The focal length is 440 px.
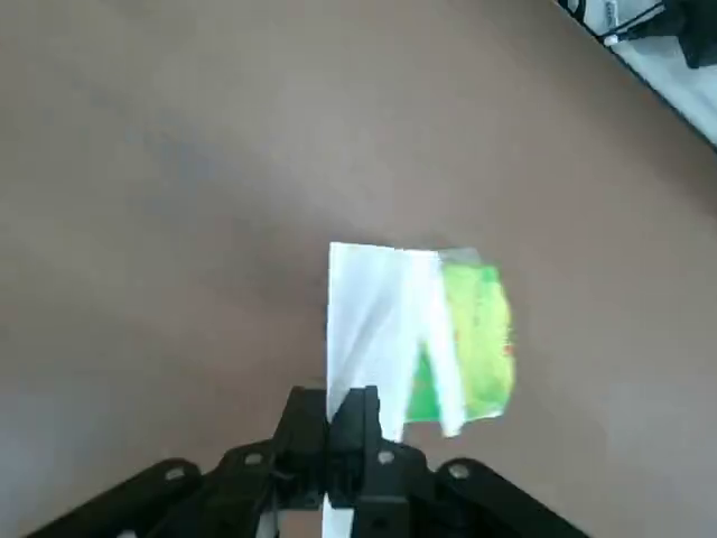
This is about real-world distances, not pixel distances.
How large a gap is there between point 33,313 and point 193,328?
139 millimetres

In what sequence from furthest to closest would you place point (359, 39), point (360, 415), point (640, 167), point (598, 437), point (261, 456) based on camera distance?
point (598, 437)
point (640, 167)
point (359, 39)
point (360, 415)
point (261, 456)

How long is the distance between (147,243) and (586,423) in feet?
1.47

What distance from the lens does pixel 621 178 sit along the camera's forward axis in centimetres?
39.3

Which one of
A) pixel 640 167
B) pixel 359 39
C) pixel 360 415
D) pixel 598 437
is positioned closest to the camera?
pixel 360 415

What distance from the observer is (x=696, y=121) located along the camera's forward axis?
0.39 metres

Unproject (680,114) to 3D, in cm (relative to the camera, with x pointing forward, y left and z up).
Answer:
(39.1, -29.0, 14.5)

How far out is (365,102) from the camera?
37.1 centimetres

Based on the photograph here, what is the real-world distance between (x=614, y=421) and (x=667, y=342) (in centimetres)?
9.3

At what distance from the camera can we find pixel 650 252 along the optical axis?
1.328 ft

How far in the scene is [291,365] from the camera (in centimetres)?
39.9

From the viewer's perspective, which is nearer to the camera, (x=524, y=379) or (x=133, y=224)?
(x=133, y=224)

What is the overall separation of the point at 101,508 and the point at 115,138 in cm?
35.8

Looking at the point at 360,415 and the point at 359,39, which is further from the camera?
the point at 359,39

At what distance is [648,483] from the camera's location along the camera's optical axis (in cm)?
43.7

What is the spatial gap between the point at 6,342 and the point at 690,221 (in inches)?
24.95

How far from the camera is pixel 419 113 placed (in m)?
0.38

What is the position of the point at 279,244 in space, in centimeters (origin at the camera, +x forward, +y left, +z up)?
(38.3, 7.3, 2.5)

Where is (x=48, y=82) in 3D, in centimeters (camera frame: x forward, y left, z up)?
(35.4, 25.8, 15.8)

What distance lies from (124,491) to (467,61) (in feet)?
1.28

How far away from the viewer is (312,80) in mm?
365

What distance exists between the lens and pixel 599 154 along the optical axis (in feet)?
1.28
